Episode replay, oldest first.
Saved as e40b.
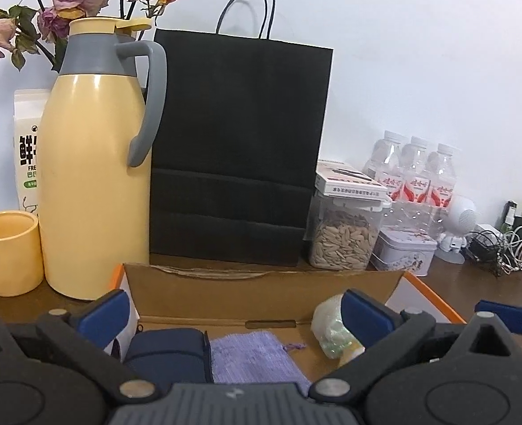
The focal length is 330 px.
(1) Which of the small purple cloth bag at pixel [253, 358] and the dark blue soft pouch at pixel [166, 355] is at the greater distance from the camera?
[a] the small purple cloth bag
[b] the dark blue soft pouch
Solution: [a]
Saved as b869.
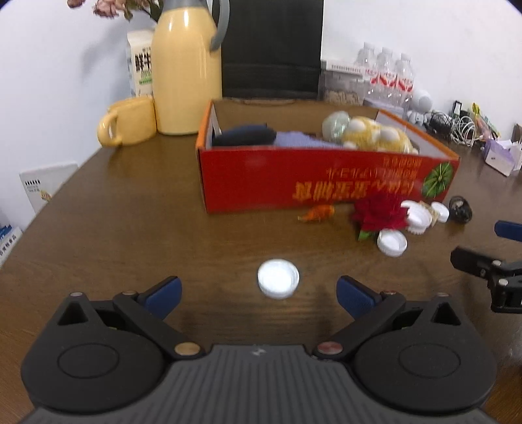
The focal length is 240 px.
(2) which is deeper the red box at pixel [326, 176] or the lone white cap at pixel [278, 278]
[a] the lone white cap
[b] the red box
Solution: [b]
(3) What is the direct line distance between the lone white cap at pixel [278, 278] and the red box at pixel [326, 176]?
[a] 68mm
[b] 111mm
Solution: [b]
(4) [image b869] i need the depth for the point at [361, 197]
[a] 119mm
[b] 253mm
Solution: [b]
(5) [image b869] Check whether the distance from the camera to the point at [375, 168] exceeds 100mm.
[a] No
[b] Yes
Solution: [b]
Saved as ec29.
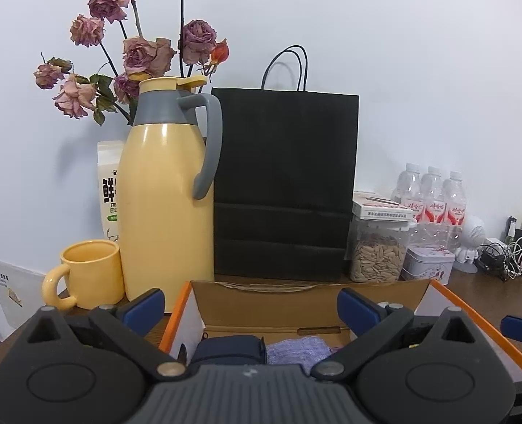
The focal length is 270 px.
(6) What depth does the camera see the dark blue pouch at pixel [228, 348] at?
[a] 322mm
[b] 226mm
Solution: [b]
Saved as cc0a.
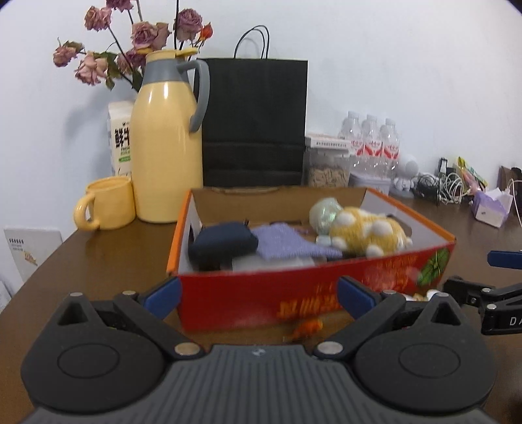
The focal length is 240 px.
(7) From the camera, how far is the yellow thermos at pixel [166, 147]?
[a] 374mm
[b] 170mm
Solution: [a]
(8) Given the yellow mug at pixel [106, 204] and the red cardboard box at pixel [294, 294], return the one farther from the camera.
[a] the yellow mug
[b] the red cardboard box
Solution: [a]
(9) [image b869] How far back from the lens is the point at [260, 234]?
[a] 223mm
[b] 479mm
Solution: [a]
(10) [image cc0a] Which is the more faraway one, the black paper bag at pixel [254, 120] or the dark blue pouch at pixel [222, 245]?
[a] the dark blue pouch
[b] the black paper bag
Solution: [b]
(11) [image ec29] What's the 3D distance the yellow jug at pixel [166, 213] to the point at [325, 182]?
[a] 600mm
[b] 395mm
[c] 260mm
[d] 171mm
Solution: [c]
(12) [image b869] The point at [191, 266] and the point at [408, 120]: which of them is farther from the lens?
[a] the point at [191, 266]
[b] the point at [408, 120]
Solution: [b]
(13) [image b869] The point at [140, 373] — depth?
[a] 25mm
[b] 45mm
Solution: [b]
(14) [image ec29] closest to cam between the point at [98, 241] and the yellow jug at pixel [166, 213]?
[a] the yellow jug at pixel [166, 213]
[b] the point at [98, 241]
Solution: [a]
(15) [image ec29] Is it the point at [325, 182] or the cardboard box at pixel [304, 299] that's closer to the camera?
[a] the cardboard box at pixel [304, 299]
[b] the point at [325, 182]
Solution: [a]
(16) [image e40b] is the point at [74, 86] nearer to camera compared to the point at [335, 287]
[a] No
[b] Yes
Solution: [b]
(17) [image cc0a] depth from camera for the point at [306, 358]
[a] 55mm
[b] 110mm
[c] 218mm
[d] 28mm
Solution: [a]
